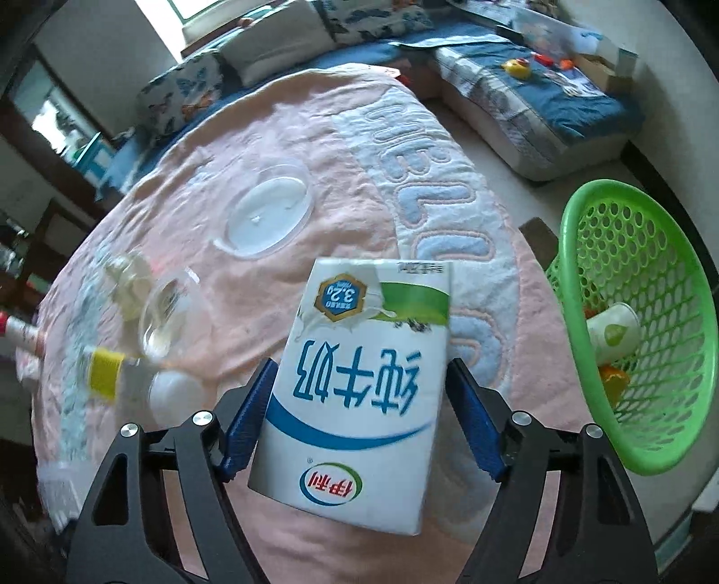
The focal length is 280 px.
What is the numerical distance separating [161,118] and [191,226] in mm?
1655

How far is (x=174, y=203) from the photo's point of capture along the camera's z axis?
26.9 cm

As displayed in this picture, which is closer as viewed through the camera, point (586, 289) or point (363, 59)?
point (586, 289)

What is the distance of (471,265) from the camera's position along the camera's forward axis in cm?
15.7

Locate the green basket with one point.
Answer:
(629, 324)

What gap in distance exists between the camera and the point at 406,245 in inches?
6.79

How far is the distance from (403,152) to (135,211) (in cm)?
39.1

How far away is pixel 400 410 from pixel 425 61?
1427 mm

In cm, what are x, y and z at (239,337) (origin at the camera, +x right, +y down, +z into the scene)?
(-8.4, 3.2, 17.5)

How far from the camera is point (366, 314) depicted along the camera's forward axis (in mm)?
108

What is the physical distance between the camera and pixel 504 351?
0.134m

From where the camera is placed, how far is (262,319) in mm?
176

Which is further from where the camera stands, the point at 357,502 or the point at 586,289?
the point at 586,289

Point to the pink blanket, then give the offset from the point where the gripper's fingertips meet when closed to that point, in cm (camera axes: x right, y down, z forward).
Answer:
(225,148), offset (-17.2, -21.3, 15.5)

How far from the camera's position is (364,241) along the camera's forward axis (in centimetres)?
18.0

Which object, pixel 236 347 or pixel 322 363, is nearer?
pixel 322 363

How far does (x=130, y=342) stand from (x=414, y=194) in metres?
0.282

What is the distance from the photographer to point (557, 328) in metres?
0.130

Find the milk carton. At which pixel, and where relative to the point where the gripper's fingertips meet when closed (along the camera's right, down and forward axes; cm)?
(360,391), offset (-0.2, -0.1, -3.8)

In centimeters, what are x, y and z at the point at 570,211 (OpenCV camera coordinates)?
(15.7, -5.9, 15.8)
